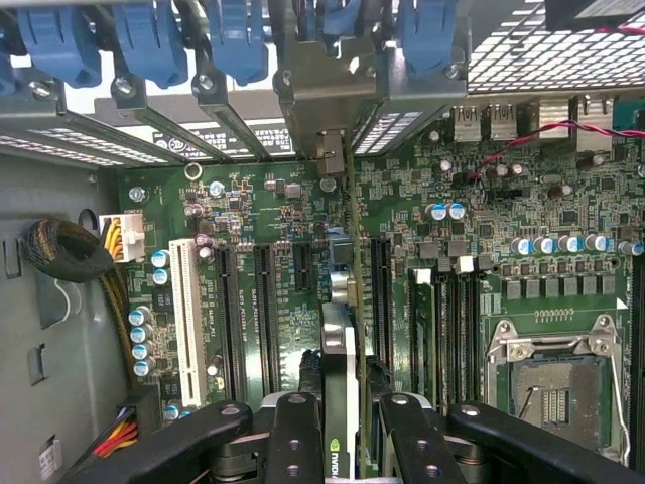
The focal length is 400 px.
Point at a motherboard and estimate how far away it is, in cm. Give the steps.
Location: (500, 274)
Edges: (127, 265), (633, 300)
Span in pixels = √((633 − 127)² + (300 − 265)²) = 507 px
Real span ≈ 27.6 cm
Depth = focal length × real span / span in pixels = 400 × 27.6 / 507 = 21.8 cm
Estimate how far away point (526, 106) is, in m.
0.19
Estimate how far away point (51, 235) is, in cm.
14.9
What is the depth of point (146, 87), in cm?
9.8
